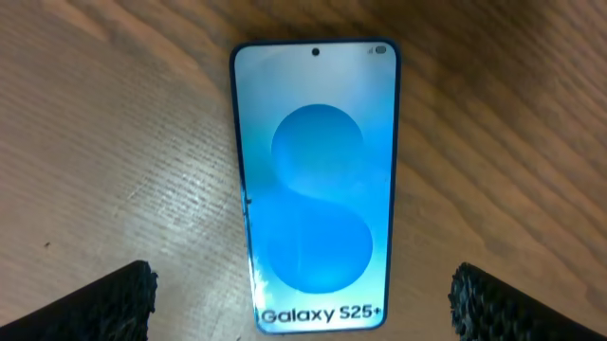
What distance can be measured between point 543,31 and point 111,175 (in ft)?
0.735

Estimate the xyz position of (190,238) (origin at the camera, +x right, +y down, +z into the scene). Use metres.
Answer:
(-0.063, 0.037, 0.167)

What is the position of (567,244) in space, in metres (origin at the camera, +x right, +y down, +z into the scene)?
(0.156, 0.044, 0.182)

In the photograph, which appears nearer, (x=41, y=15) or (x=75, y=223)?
(x=41, y=15)

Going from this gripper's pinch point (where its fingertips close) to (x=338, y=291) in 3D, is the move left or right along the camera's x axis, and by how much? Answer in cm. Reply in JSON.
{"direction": "right", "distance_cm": 1.9}

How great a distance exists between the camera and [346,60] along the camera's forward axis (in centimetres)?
13.6

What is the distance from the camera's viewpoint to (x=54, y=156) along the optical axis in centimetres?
15.0

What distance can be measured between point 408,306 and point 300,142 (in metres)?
0.124

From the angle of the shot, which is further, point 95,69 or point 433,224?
point 433,224

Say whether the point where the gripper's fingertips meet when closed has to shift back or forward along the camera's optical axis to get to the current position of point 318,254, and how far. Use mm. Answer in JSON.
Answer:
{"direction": "forward", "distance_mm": 68}

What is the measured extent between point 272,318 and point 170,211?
83mm

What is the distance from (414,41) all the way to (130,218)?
16.9 cm

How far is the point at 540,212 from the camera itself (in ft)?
0.573

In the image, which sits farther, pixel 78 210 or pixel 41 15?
pixel 78 210

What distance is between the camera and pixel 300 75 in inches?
5.40

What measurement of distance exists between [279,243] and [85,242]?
0.105 metres

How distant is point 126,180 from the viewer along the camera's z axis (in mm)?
156

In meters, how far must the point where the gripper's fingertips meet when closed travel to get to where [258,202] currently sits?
0.065

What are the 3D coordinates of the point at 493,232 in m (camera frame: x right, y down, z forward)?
(0.108, 0.036, 0.176)

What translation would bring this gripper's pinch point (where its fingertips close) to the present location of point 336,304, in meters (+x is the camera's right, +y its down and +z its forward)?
(0.018, 0.042, 0.078)

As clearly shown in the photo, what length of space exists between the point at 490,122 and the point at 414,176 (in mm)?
47

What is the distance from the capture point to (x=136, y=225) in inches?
6.41

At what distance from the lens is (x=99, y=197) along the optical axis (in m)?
0.157

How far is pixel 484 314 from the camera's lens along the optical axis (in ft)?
0.260

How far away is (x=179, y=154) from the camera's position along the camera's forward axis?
154 mm
